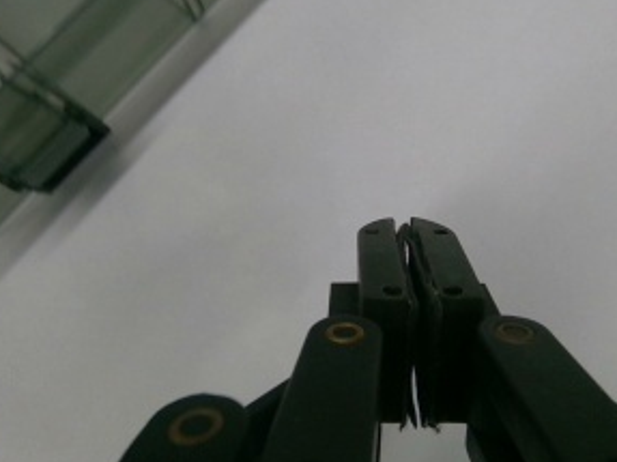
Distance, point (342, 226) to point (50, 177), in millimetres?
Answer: 86mm.
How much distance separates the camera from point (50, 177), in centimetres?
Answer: 14.1cm.
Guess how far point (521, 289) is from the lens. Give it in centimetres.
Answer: 14.6cm.
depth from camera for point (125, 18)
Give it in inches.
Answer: 4.9in.
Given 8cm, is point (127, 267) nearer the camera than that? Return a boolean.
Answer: False
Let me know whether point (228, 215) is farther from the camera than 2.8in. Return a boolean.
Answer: True
